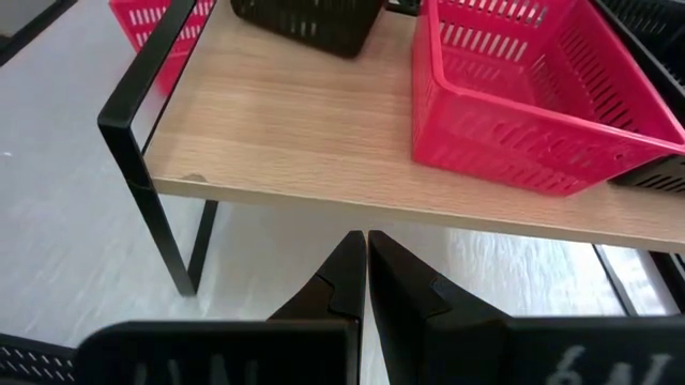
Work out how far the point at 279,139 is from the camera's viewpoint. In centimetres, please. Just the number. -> 18.1
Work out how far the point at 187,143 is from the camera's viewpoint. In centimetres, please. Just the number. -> 16.6
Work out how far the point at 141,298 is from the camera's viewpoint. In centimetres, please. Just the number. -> 26.0
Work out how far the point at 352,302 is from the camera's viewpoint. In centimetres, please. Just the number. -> 6.5
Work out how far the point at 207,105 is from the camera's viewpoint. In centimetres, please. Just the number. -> 18.4
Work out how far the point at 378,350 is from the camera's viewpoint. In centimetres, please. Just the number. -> 27.6
